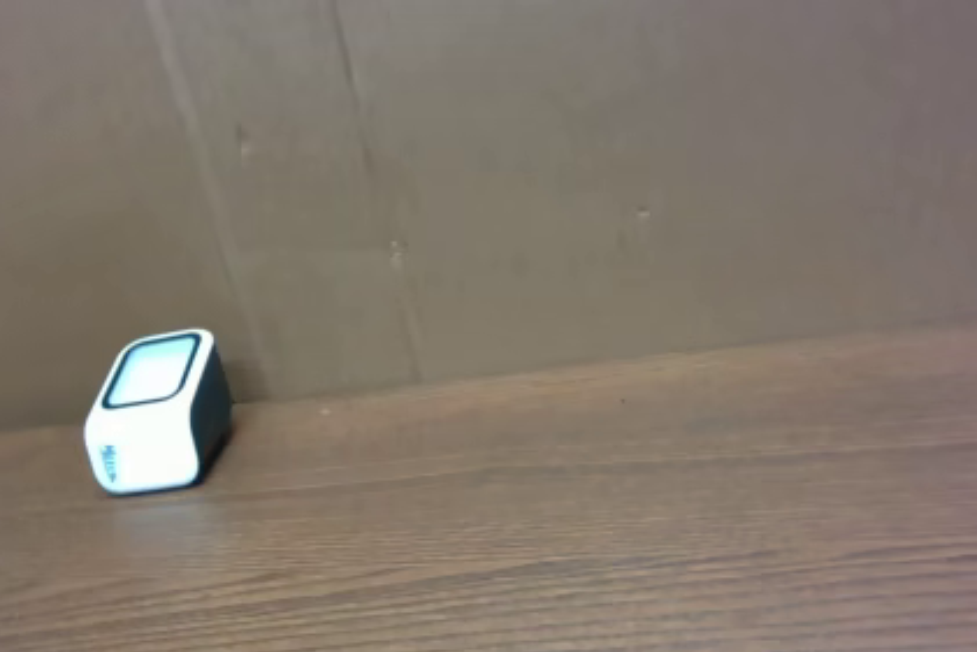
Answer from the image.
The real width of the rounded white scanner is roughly 12 centimetres.
